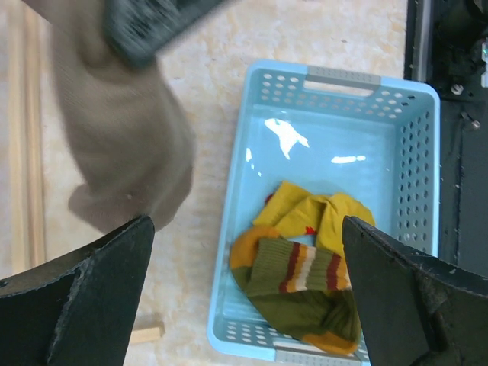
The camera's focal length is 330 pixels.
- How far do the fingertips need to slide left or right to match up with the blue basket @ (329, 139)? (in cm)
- right 10.7 cm
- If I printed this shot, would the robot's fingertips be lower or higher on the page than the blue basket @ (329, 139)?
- lower
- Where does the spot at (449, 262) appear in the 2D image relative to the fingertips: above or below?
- below
